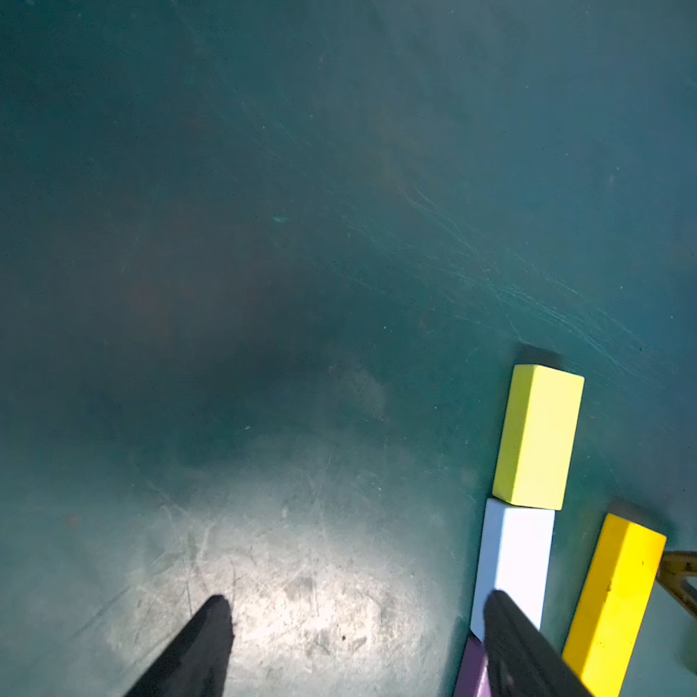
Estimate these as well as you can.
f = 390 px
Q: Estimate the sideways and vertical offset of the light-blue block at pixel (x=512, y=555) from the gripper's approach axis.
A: 2.7 in right, 2.3 in down.
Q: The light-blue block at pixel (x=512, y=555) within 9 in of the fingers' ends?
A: Yes.
